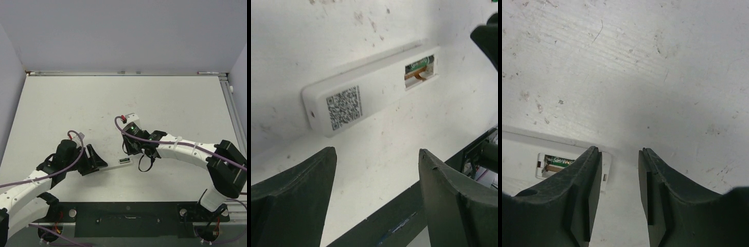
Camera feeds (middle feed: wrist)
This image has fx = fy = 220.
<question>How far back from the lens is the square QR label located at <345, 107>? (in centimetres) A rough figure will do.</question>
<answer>Approximately 16 centimetres</answer>
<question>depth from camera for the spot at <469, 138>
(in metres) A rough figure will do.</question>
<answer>Approximately 0.44 metres</answer>
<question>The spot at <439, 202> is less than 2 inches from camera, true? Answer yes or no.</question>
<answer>No</answer>
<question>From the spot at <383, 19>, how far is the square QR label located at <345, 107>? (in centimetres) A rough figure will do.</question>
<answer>Approximately 9 centimetres</answer>
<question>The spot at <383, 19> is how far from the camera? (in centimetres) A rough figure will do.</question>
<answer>Approximately 19 centimetres</answer>
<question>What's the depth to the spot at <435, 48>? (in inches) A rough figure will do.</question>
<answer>Approximately 9 inches</answer>
